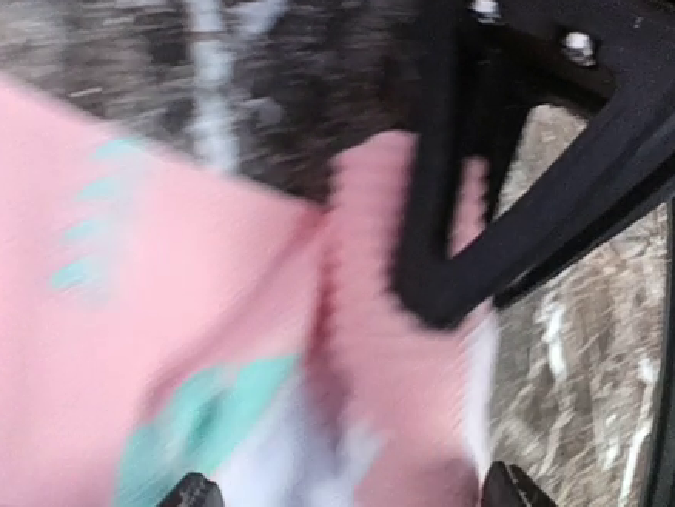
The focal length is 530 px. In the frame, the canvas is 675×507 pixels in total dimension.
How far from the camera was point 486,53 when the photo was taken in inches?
4.28

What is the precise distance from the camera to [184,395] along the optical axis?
11.2cm

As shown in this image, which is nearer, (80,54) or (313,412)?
(80,54)

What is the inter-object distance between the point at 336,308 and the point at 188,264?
1.37 inches

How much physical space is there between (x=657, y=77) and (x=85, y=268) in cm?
11.5

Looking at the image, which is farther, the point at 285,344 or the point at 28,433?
the point at 285,344

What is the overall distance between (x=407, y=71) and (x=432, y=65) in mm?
46

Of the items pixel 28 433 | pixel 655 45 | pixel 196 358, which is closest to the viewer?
pixel 655 45

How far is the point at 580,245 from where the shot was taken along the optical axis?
4.13 inches

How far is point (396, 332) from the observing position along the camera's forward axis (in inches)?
4.33

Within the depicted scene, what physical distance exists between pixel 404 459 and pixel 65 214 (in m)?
0.089

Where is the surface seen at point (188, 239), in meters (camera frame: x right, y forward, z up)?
(-0.033, 0.116, 0.003)

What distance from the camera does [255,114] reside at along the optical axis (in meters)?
0.125

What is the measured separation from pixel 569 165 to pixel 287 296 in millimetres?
69

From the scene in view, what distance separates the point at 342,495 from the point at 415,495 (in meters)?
0.026

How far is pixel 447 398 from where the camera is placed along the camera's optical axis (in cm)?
10.6

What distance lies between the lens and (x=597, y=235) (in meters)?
0.103

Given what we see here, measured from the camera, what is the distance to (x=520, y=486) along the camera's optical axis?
0.262ft

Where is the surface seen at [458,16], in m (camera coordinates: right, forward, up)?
(0.025, 0.098, 0.048)

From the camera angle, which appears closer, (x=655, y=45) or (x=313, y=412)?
(x=655, y=45)

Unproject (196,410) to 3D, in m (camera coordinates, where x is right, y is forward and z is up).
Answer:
(-0.031, 0.112, -0.035)

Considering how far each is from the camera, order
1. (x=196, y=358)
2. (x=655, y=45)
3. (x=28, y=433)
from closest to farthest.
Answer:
1. (x=655, y=45)
2. (x=28, y=433)
3. (x=196, y=358)

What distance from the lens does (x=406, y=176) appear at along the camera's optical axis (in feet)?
0.380
